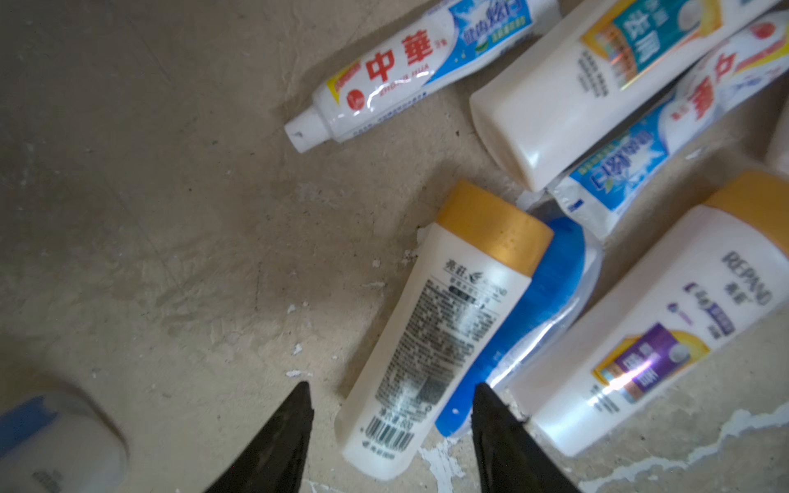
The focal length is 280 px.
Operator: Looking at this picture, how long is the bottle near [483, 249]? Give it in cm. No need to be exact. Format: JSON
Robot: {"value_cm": 12}
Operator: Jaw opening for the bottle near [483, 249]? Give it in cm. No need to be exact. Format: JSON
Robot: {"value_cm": 4}
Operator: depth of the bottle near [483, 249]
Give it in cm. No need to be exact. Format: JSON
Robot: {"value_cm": 10}
